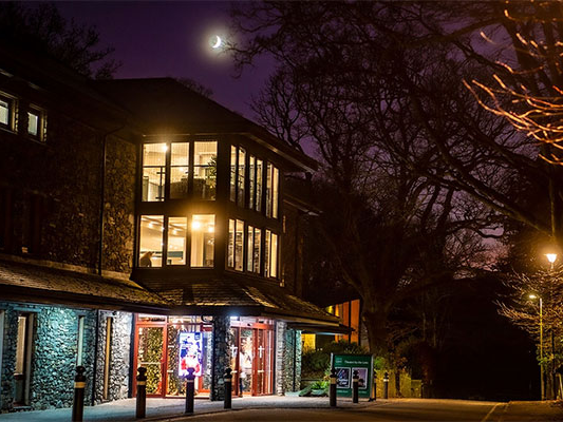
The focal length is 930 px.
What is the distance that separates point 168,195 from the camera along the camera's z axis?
30.9m

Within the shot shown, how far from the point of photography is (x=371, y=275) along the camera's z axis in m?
43.5

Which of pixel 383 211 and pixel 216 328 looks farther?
pixel 383 211

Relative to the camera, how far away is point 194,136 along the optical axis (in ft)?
100

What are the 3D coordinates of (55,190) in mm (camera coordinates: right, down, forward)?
(-6212, -566, 25747)

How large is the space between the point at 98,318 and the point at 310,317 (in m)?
9.25

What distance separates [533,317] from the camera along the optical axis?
1483 inches

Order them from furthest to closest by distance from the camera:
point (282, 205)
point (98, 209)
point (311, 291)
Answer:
point (311, 291) → point (282, 205) → point (98, 209)

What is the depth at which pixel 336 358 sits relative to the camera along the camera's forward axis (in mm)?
29419

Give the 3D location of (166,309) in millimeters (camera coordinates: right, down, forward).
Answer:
(-3380, 2899, 27464)

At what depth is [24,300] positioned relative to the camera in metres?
20.4

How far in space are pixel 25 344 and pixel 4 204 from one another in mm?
3523

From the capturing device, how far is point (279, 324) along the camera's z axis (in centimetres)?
3419

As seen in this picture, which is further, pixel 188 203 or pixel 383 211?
pixel 383 211

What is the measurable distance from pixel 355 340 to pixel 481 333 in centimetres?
1341

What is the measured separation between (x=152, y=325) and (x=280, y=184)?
28.6 feet

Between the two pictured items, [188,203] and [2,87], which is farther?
[188,203]

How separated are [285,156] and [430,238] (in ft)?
36.2

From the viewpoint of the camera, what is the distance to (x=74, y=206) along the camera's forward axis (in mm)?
26822

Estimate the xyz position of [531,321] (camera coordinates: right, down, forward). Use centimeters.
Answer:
(1174, 518, 4368)

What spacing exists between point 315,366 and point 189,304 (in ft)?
44.4

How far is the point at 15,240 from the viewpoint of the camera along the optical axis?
23660 millimetres

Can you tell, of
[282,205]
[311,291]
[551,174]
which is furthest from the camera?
[311,291]
